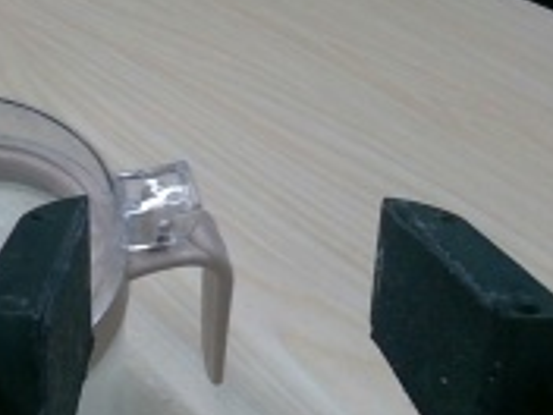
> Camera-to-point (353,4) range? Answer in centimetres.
Approximately 47.0 centimeters.
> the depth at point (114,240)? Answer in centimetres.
Approximately 15.9 centimeters.
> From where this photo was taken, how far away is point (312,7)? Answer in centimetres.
Approximately 45.9 centimeters.
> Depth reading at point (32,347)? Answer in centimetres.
Approximately 6.8 centimeters.
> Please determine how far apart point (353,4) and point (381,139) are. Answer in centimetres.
Approximately 14.7 centimeters.
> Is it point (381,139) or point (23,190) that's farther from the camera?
Point (381,139).
